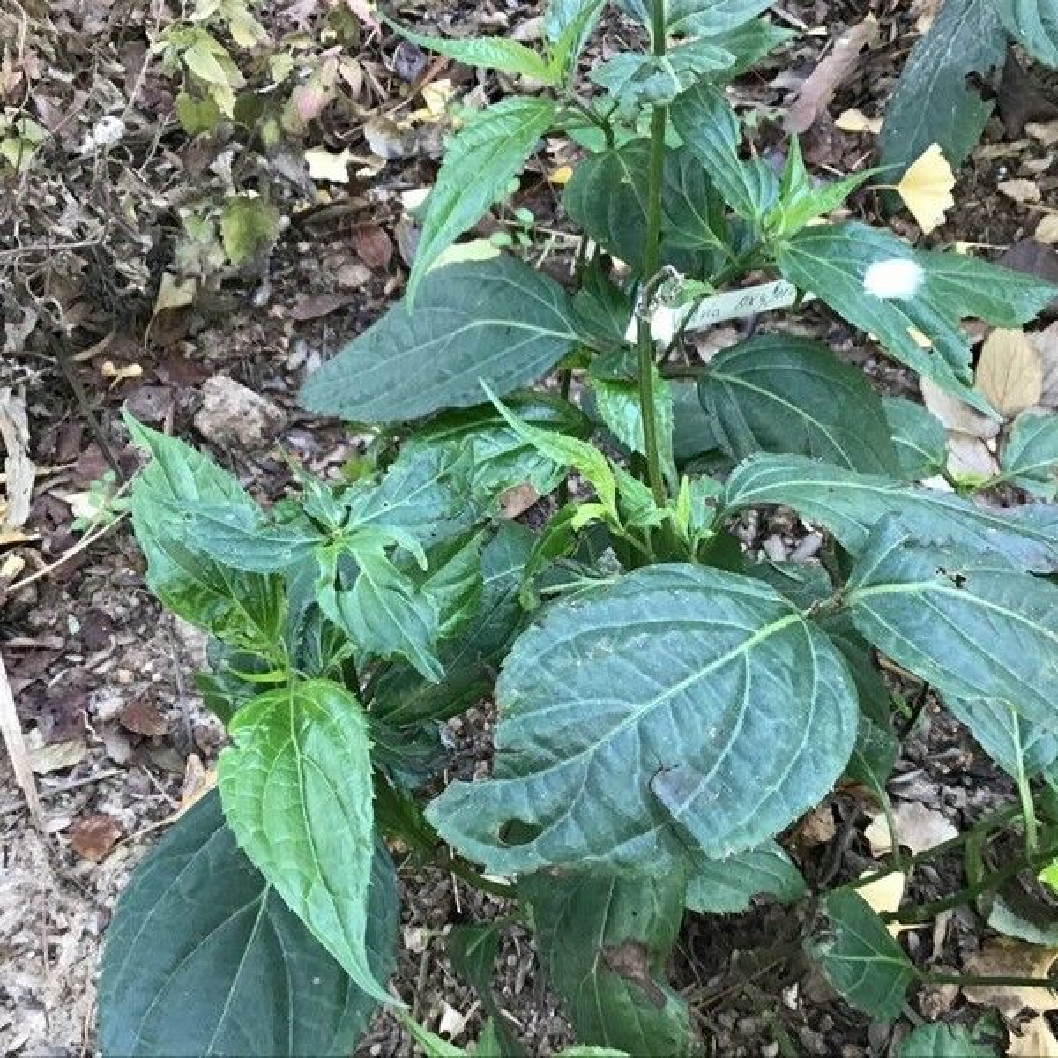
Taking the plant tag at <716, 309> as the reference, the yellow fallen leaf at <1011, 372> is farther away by 9.7 inches.
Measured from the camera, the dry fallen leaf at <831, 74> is 60.0 inches away.
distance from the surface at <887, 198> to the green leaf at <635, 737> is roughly 28.9 inches
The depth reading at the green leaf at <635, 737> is 33.1 inches.
